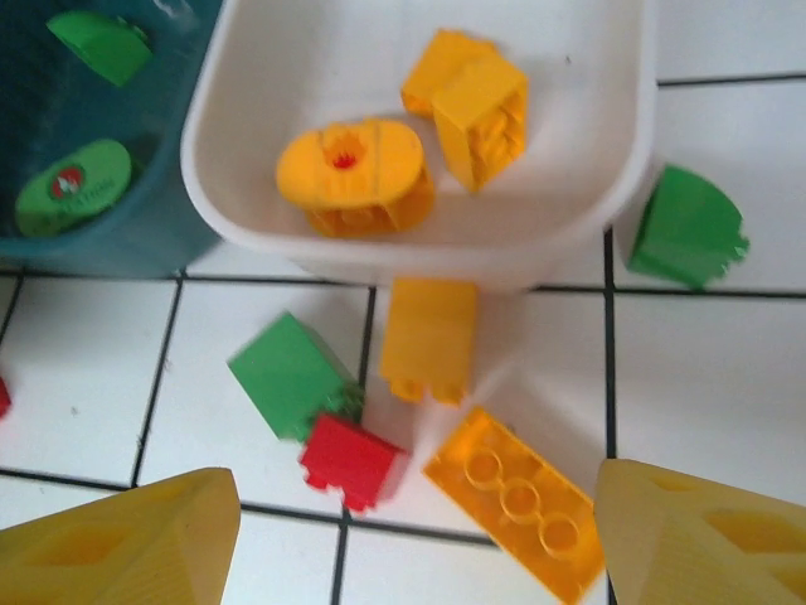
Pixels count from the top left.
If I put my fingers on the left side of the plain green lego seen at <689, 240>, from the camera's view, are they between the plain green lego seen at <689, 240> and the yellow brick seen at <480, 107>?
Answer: yes
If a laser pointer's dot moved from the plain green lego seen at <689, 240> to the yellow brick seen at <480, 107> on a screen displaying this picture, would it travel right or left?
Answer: left
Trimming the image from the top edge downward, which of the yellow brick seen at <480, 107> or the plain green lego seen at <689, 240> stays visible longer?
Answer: the plain green lego
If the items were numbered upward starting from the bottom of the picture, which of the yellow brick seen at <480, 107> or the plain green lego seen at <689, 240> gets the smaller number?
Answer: the plain green lego
